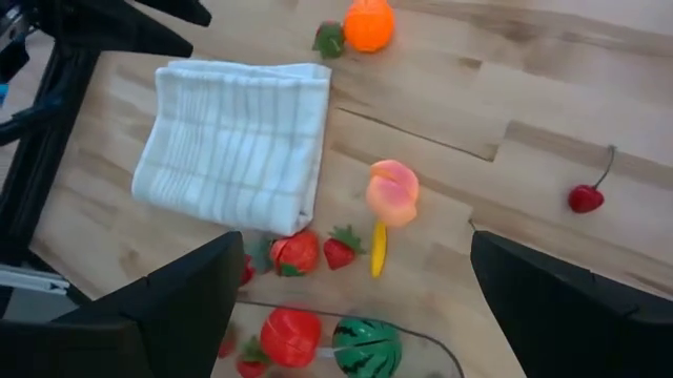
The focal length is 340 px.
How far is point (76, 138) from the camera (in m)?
0.517
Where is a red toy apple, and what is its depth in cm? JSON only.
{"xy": [585, 197], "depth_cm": 27.2}
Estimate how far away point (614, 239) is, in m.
0.278
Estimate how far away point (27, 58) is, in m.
0.213
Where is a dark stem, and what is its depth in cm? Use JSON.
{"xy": [611, 147], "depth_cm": 28.4}
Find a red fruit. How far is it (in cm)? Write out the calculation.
Position in the image: (292, 253)
Edge pixels: (273, 262), (318, 247)
Size in the image = √((318 − 273)² + (262 − 247)²) = 47 px
True size ≈ 4.7 cm
Depth = focal length × true size / size in the image = 340 × 4.7 / 47 = 34.0 cm
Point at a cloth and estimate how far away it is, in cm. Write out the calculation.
Position in the image: (227, 169)
Edge pixels: (219, 222), (241, 64)
Size in the image = √((241 − 219)² + (222 − 64)²) = 160 px
True size ≈ 18.0 cm
Depth = focal length × true size / size in the image = 340 × 18.0 / 160 = 38.2 cm
